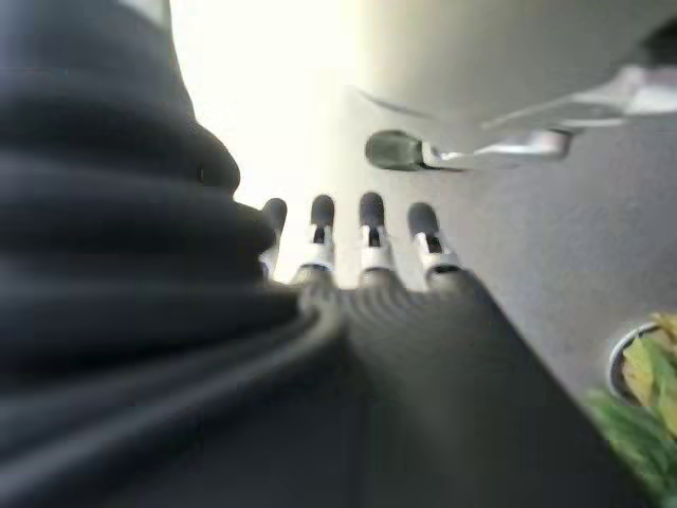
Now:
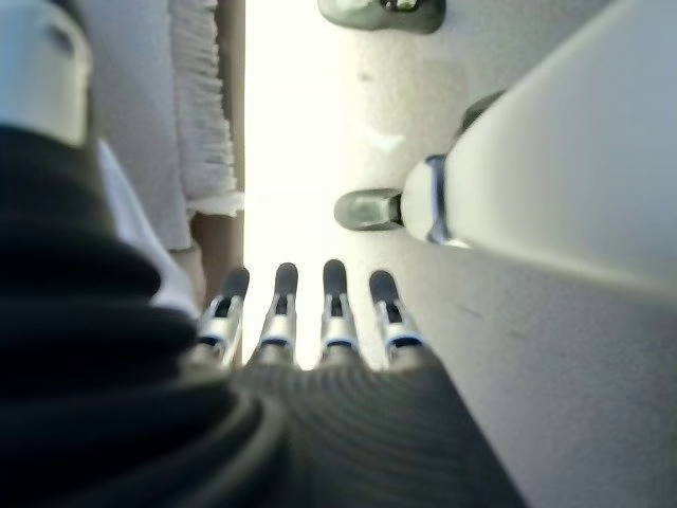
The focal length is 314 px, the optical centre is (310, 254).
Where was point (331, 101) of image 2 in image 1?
[230, 110]
